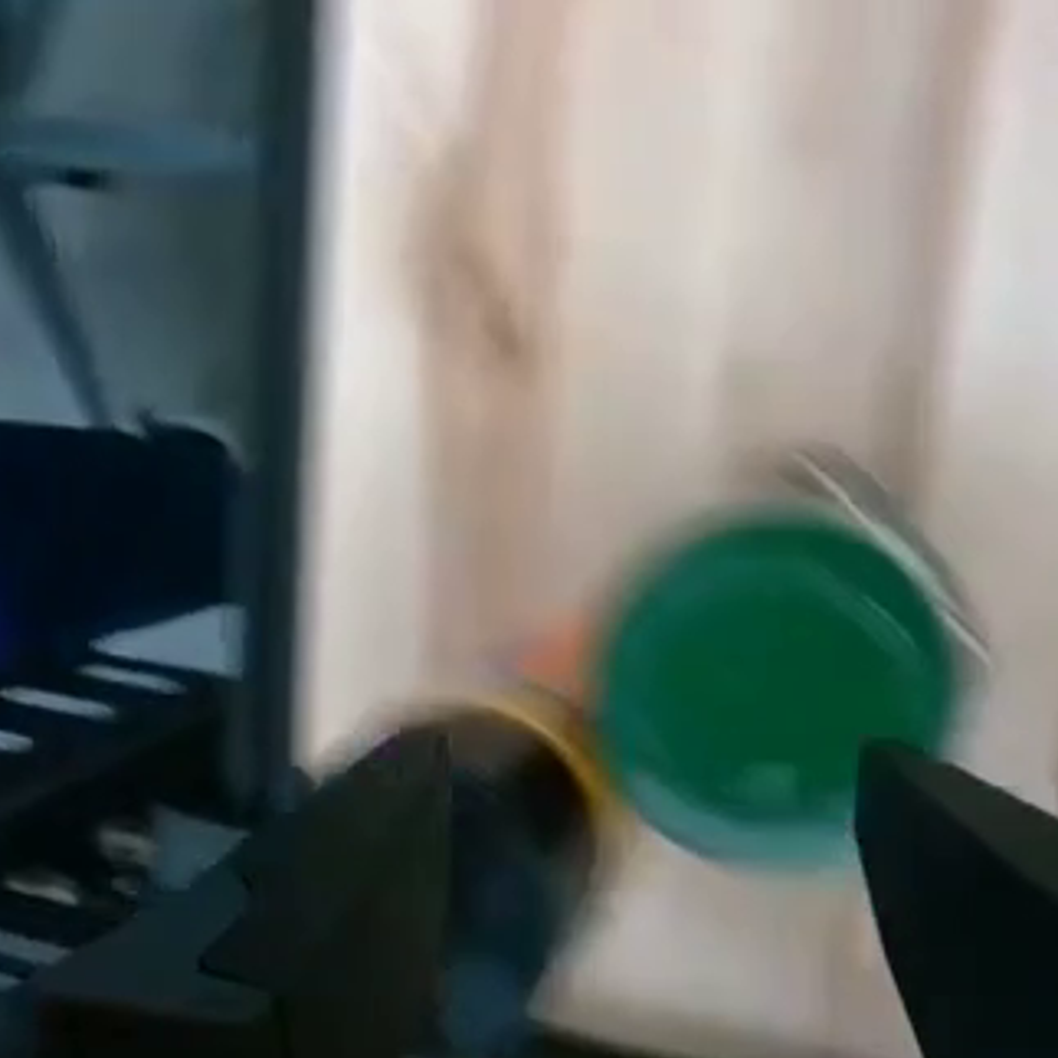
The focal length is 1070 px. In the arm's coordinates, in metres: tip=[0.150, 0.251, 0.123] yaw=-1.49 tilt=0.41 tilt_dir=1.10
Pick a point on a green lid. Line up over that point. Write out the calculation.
Green lid: at (777, 660)
Where the gripper would land: (706, 728)
Error right in the image ≈ 0.008 m
Error up in the image ≈ 0.008 m
Image right, in the arm's axes = (cos(yaw), sin(yaw)) = (cos(-1.49), sin(-1.49)) = (0.081, -0.997)
Image up, in the arm's axes = (-sin(yaw), cos(yaw)) = (0.997, 0.081)
Move = error right × image right + error up × image up = 0.008 × (0.081, -0.997) + 0.008 × (0.997, 0.081) = (0.009, -0.007) m
Goal = tip + move = (0.150, 0.251) + (0.009, -0.007) = (0.159, 0.244) m
Distance to move = √(0.009² + (-0.007)²) = 0.011 m
Lined up to begin with (within 0.02 m)? 0.011 < 0.02, so yes
